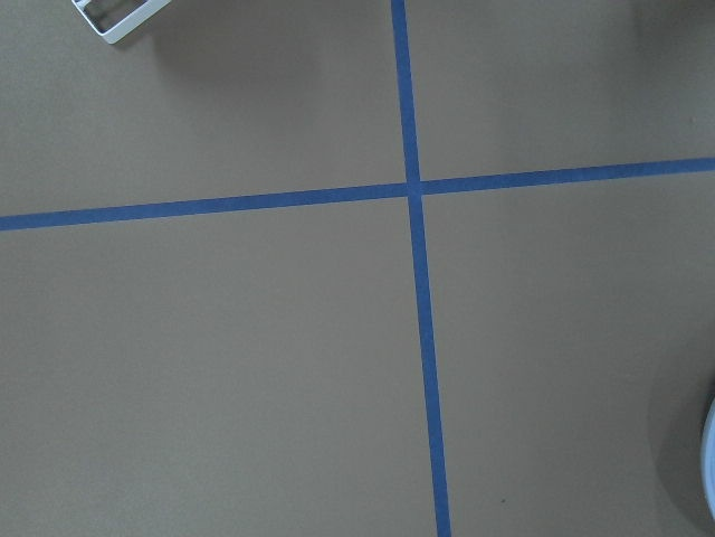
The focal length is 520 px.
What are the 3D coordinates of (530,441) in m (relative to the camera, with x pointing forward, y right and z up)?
(0.372, 0.123, -0.121)

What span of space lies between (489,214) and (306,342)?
0.16 m

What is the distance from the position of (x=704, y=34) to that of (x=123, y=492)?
529mm

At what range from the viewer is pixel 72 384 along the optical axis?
1.197 feet

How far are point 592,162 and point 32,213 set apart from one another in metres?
0.40

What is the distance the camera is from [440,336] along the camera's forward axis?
14.56 inches

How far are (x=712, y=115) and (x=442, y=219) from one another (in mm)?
209

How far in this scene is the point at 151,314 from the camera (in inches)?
14.39

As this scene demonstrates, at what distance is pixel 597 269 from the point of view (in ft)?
1.22

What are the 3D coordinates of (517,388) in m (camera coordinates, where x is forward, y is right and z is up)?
(0.371, 0.114, -0.084)

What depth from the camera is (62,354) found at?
0.36 meters

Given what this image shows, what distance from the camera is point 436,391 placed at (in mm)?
370

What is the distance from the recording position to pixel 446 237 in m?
0.37

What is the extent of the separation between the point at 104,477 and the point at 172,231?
180 millimetres

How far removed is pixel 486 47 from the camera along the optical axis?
369 millimetres

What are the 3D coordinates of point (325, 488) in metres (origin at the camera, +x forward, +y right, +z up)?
(0.369, -0.023, -0.154)

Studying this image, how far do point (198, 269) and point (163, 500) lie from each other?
165 millimetres

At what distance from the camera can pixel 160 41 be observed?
364 millimetres
